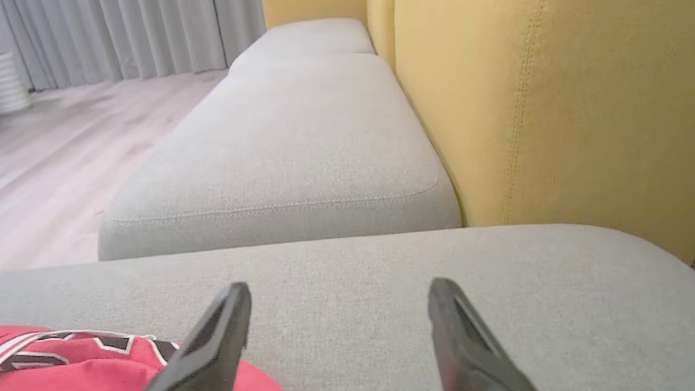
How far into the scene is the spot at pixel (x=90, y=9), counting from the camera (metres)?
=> 3.55
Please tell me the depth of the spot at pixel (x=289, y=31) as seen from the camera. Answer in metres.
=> 2.37
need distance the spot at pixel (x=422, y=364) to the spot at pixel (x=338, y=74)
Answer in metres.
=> 1.07
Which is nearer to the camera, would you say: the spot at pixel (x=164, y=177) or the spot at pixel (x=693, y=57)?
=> spot at pixel (x=693, y=57)
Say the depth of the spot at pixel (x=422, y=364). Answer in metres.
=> 0.29
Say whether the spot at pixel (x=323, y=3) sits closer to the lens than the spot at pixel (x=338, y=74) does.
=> No.
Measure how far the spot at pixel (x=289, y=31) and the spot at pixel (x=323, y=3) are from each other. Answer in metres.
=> 0.49
